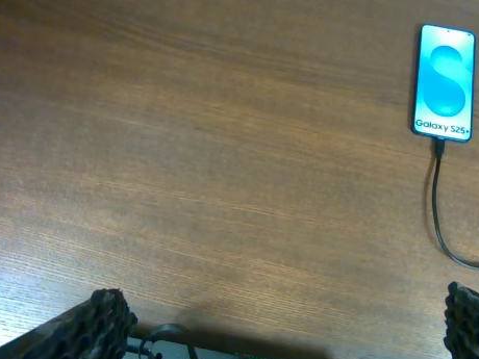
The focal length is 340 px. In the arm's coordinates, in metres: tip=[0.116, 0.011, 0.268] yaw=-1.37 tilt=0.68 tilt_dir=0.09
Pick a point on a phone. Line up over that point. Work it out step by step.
Phone: at (447, 58)
Where the gripper would land: (265, 275)
Offset right in the picture: about 0.226 m
Offset up in the picture: about 0.275 m
Picture right, in the arm's axes = (cos(yaw), sin(yaw)) = (cos(-1.37), sin(-1.37)) = (0.199, -0.980)
Picture up, in the arm's axes = (-sin(yaw), cos(yaw)) = (0.980, 0.199)
Move = offset right * picture right + offset up * picture up = 0.226 * (0.199, -0.980) + 0.275 * (0.980, 0.199) = (0.314, -0.167) m
Goal = tip + move = (0.116, 0.011) + (0.314, -0.167) = (0.430, -0.156) m
Length of the move = sqrt(0.314^2 + (-0.167)^2) = 0.356 m
Lined up already (within 0.02 m)? 0.356 >= 0.02, so no
